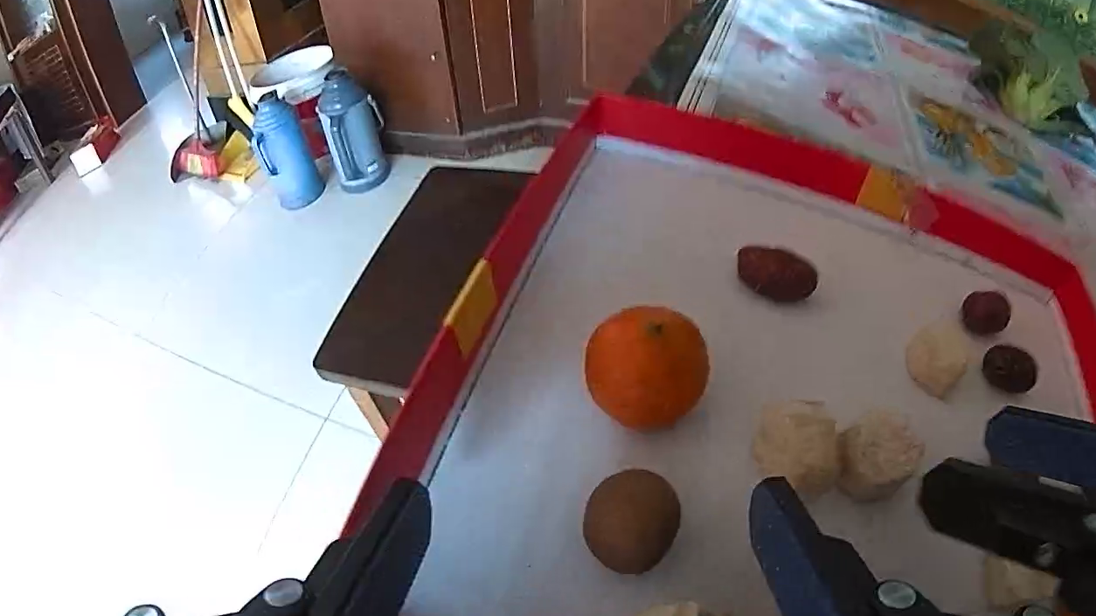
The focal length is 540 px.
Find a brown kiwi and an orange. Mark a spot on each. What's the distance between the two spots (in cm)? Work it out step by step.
Brown kiwi: at (631, 522), depth ≈ 11.9 cm
Orange: at (647, 366), depth ≈ 13.3 cm
Difference in the image plane ≈ 3.6 cm
Depth difference = 13.3 − 11.9 = 1.4 cm
Distance = √(difference in the image plane² + depth difference²) = √(3.6² + 1.4²) = 3.9 cm
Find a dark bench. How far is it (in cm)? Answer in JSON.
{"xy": [419, 264], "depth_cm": 57.7}
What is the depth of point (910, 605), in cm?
6.6
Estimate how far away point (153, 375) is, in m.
1.06
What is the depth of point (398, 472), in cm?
12.4
